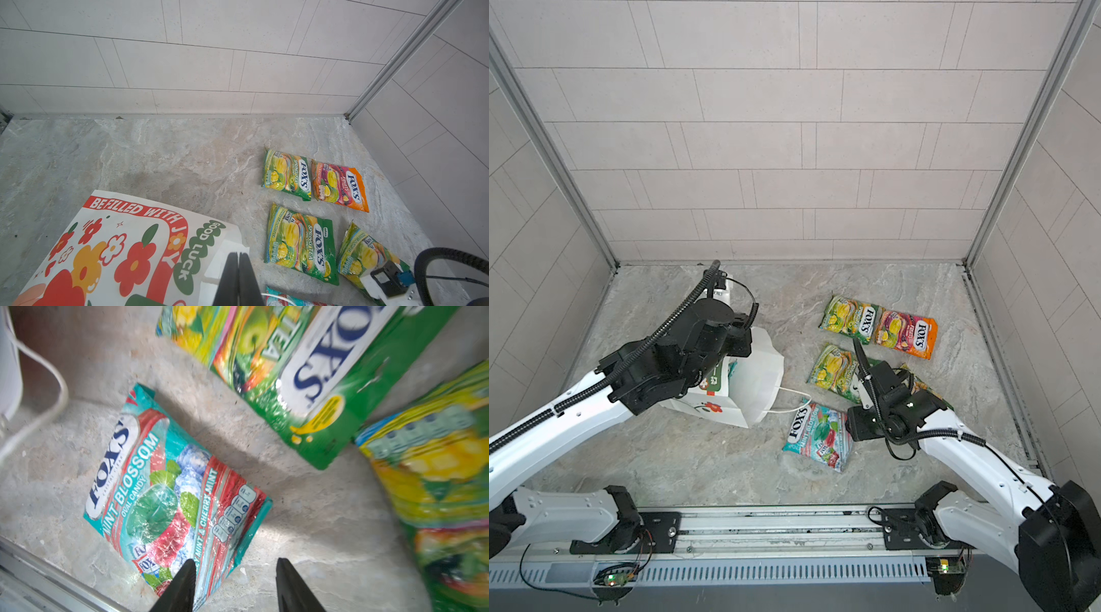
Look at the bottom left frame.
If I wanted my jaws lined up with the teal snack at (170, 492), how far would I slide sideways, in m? 0.05 m left.
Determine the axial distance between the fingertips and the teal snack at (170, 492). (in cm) 5 cm.
